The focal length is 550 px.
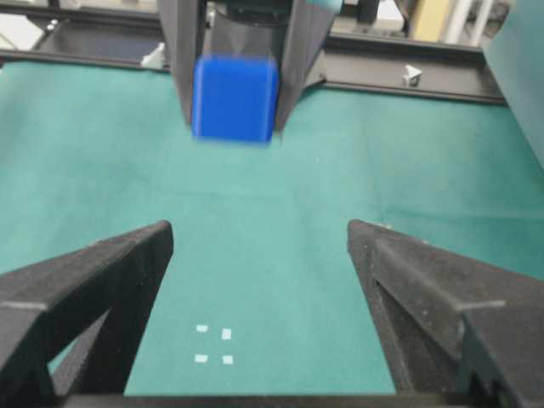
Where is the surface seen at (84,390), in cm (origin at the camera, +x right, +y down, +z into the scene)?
(-3.8, 3.7, 11.5)

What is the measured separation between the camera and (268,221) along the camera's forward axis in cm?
54.8

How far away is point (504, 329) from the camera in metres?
0.083

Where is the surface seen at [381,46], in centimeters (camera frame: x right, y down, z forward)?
(16.9, -24.9, 83.1)

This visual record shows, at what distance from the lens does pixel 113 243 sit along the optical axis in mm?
128

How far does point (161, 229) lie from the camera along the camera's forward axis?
5.80 inches

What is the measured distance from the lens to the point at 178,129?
0.640 m

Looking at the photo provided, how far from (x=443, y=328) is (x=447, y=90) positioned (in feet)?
2.440

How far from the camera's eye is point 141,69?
722mm

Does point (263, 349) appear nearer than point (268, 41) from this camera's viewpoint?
Yes

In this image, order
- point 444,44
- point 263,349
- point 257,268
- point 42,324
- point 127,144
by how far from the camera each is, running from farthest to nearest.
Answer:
point 444,44 → point 127,144 → point 257,268 → point 263,349 → point 42,324

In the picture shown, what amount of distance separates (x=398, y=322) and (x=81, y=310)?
0.074m

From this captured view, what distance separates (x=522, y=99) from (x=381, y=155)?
0.747ft

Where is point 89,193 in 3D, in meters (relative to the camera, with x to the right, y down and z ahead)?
(-0.175, -0.018, 0.542)

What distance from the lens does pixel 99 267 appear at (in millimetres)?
110

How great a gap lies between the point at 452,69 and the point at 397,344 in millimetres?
782

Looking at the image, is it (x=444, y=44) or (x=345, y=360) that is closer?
(x=345, y=360)

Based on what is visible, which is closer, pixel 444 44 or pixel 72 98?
pixel 72 98

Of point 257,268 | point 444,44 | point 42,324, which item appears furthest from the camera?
point 444,44

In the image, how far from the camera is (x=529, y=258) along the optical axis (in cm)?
56.2

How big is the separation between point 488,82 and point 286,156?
37.9 cm

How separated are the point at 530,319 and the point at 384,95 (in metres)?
0.703

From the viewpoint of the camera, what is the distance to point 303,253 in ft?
1.712
